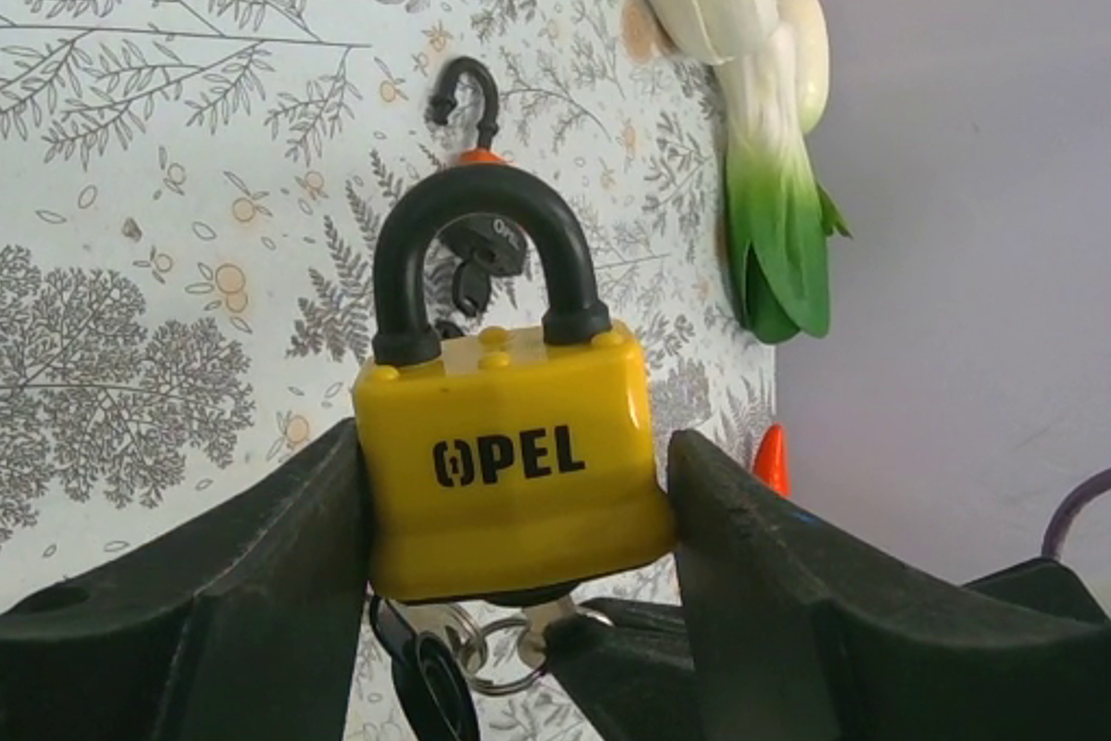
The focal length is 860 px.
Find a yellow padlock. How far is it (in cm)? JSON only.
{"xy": [507, 444], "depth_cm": 12.5}
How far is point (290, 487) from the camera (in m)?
0.11
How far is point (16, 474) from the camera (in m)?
0.23
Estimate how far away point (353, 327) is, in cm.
32.8
